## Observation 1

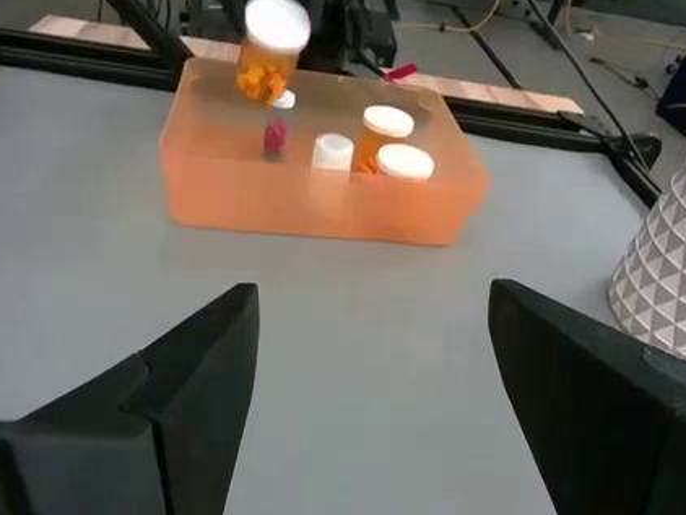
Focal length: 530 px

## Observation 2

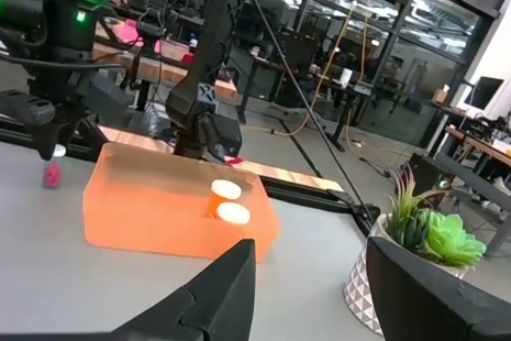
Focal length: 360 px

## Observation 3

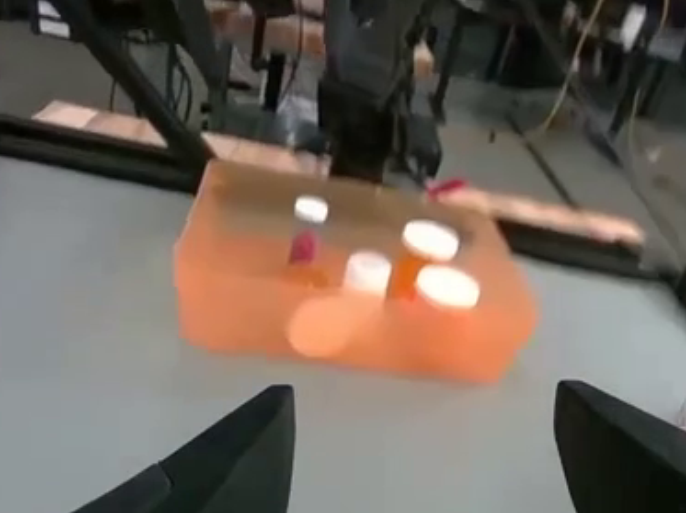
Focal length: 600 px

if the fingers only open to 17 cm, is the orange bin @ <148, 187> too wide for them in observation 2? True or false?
true

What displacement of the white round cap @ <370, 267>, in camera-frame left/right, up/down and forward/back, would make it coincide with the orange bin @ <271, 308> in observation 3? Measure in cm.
left: 6.3 cm; down: 2.9 cm; back: 3.5 cm

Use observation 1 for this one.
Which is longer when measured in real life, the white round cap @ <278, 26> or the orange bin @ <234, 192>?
the orange bin

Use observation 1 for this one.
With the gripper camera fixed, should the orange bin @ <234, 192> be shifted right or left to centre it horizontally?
right

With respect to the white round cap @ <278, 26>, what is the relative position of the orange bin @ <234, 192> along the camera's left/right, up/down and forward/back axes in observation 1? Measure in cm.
left: 3.7 cm; down: 10.2 cm; forward: 5.2 cm

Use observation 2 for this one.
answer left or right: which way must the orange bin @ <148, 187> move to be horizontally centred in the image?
right

